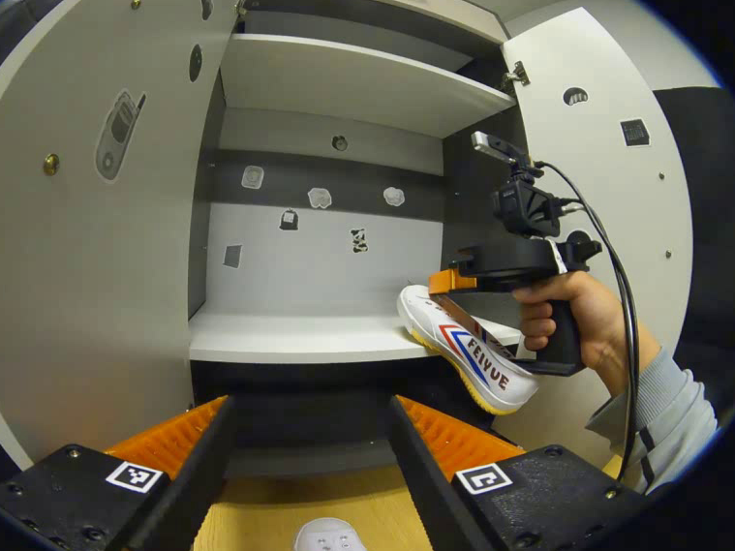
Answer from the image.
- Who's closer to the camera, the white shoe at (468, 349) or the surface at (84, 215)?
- The surface at (84, 215) is the nearer one.
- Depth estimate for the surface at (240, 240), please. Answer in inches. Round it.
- Depth: 21 inches.
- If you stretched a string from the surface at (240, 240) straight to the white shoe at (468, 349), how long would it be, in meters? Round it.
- ~0.43 meters
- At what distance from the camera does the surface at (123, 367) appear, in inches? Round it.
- Depth: 5 inches.
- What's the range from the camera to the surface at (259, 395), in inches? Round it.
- Somewhere near 20 inches.
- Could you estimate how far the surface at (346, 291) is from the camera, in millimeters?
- 617 millimeters from the camera.
